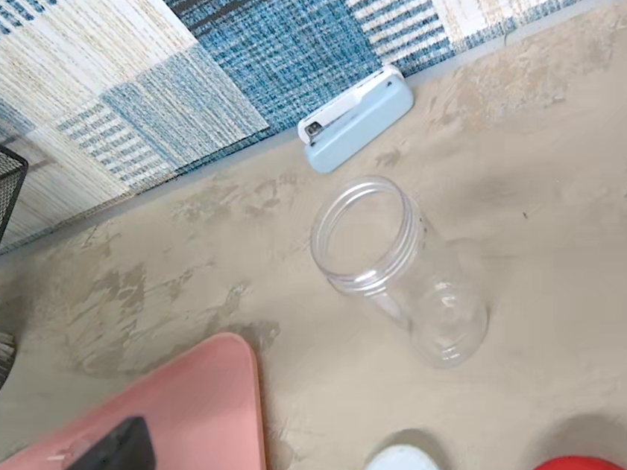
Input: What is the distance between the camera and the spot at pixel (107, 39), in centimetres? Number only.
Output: 49.0
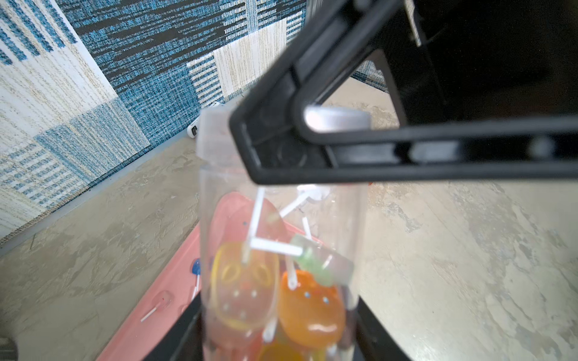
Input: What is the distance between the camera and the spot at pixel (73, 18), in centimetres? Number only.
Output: 27.7
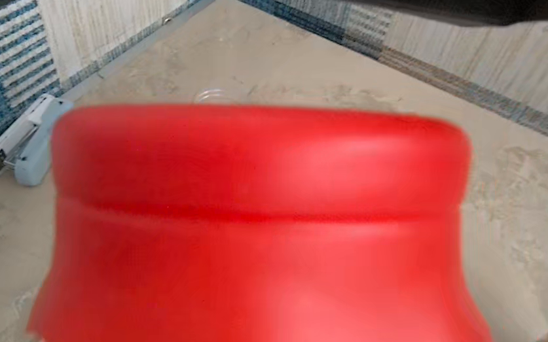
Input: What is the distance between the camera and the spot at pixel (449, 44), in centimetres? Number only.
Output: 62.6
